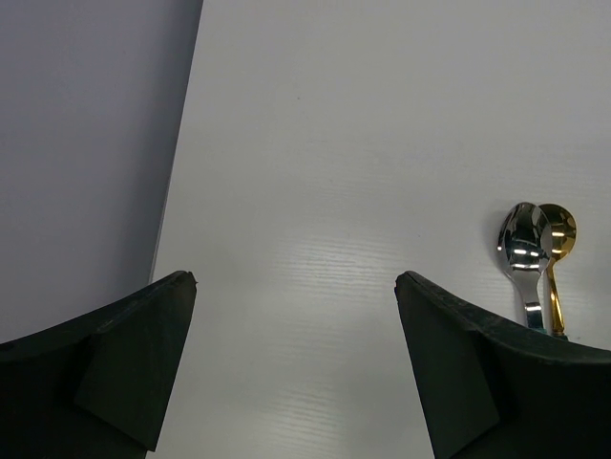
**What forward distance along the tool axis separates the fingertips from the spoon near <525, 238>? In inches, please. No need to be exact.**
4

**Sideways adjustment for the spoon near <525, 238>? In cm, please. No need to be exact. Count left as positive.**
-17

